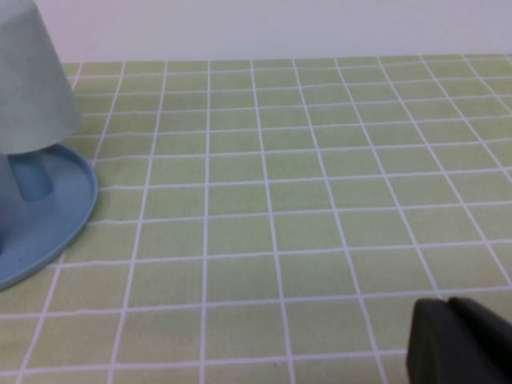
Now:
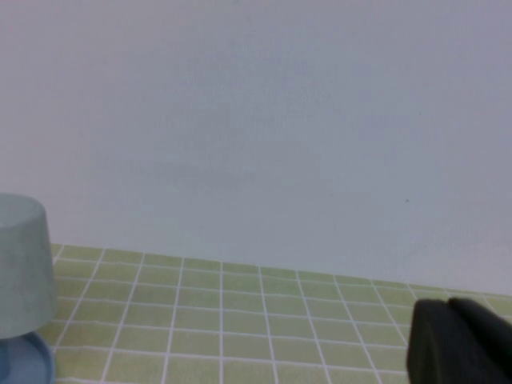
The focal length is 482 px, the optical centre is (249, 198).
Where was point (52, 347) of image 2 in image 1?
[90, 161]
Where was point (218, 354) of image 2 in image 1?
[258, 149]
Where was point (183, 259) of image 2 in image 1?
[210, 62]
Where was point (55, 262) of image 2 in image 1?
[77, 81]
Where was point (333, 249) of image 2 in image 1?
[375, 26]
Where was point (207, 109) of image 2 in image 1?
out of view
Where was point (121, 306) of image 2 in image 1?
[152, 116]
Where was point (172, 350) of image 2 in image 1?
[211, 151]
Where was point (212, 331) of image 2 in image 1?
[250, 129]
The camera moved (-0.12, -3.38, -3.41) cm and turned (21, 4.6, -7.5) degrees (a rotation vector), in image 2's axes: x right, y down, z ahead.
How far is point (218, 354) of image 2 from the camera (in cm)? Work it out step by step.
In image 1: (258, 149)
Lens distortion: small
Corrected for the turn = (258, 149) rotated by (-21, -4.6, 7.5) degrees = (213, 328)
Parallax in y = 328 - 354 = -26 px
Pixels from centre = 328 - 198 = 130 px
Depth = (focal length * move down - pixels from centre * move ahead) / parallax = (482 * (-3.38) - 130 * (-3.41)) / (-26) = (-1629.16 - (-443.3)) / (-26) = -1185.86 / (-26) = 45.6 cm
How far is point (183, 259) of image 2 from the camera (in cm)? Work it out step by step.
In image 1: (210, 62)
Lens distortion: small
Corrected for the turn = (210, 62) rotated by (-21, -4.6, 7.5) degrees = (179, 235)
Parallax in y = 235 - 259 = -24 px
Pixels from centre = 235 - 198 = 37 px
Depth = (focal length * move down - pixels from centre * move ahead) / parallax = (482 * (-3.38) - 37 * (-3.41)) / (-24) = (-1629.16 - (-126.17)) / (-24) = -1502.99 / (-24) = 62.6 cm
